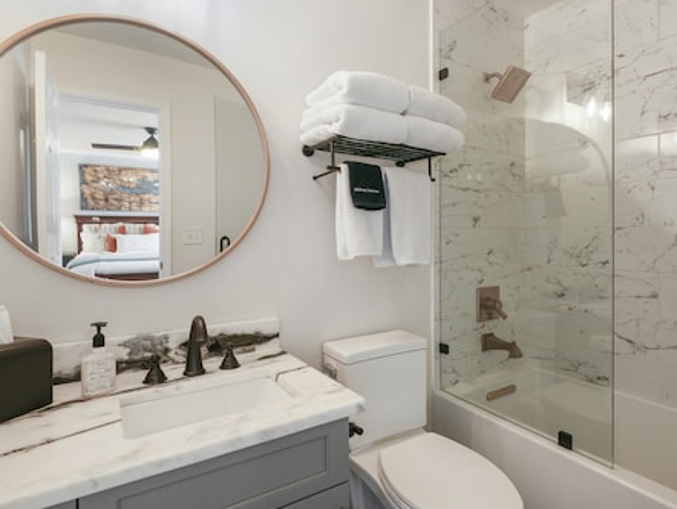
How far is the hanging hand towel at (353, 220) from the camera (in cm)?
140.6
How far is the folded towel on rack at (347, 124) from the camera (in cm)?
129.6
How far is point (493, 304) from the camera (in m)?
1.874
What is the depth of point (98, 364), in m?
0.994
